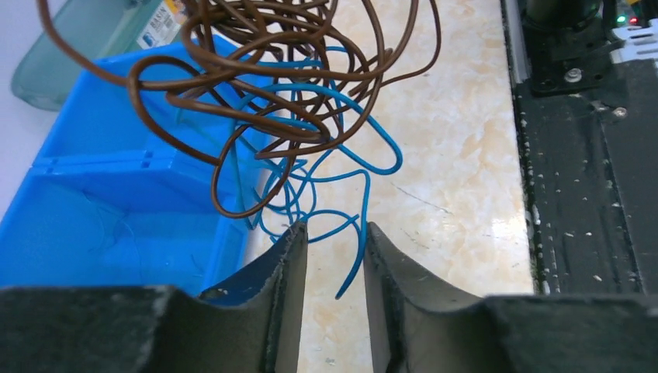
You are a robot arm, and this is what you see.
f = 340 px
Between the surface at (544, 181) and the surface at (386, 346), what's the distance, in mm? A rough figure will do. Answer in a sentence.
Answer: Going straight from the surface at (544, 181) to the surface at (386, 346) covers 287 mm.
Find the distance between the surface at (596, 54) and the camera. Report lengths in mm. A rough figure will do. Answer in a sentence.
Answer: In this image, the depth of the surface at (596, 54) is roughly 320 mm.
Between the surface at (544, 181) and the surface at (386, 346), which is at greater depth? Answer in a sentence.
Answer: Comparing the surface at (544, 181) with the surface at (386, 346), the object at greater depth is the surface at (544, 181).
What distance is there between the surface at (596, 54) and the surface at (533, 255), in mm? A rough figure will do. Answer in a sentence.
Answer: The vector from the surface at (596, 54) to the surface at (533, 255) has a length of 208 mm.
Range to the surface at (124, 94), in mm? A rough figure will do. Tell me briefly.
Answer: The depth of the surface at (124, 94) is 456 mm.
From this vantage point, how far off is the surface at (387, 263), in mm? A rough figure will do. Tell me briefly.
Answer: The scene depth at the surface at (387, 263) is 94 mm.
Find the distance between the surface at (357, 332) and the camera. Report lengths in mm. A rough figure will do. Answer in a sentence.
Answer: By my estimate, the surface at (357, 332) is 297 mm from the camera.
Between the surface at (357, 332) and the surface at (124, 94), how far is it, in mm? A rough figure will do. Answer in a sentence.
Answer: The direct distance between the surface at (124, 94) and the surface at (357, 332) works out to 431 mm.
